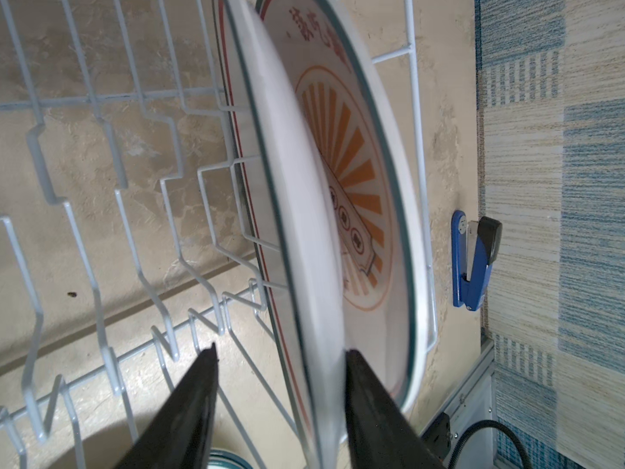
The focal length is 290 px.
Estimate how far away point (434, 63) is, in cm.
41.2
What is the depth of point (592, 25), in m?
0.413
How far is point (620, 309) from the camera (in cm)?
45.0
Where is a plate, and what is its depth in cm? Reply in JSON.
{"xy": [349, 74], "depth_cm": 8.7}
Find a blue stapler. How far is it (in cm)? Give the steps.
Pixel: (475, 237)
Edges: (457, 307), (478, 221)
Span in the image = sqrt((478 - 457)^2 + (307 - 221)^2) = 89 px
Physical span: about 14.3 cm
Depth = focal length * physical span / span in the image = 290 * 14.3 / 89 = 46.6 cm
